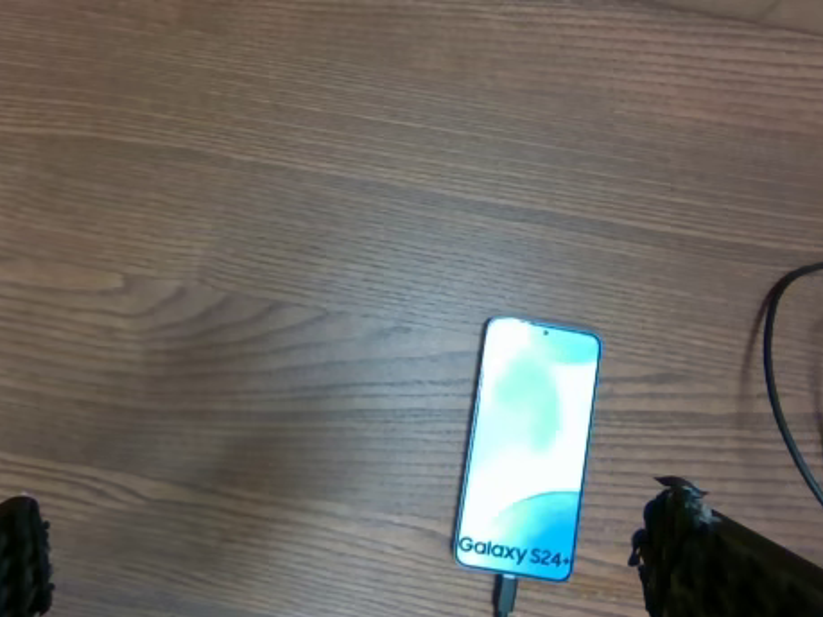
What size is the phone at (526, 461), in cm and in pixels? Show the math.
True size ≈ 15.7 cm
Edge pixels: (511, 573), (545, 324)
Apparent size = √((545 - 511)² + (573 - 324)²) = 251 px
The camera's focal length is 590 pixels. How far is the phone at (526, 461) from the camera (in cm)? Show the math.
Depth = focal length × true size / apparent size = 590 × 15.7 / 251 = 36.9 cm
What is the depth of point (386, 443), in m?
0.371
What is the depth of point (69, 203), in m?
0.377
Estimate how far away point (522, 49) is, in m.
0.399
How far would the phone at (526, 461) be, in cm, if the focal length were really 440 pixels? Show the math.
Depth = focal length × true size / apparent size = 440 × 15.7 / 251 = 27.5 cm
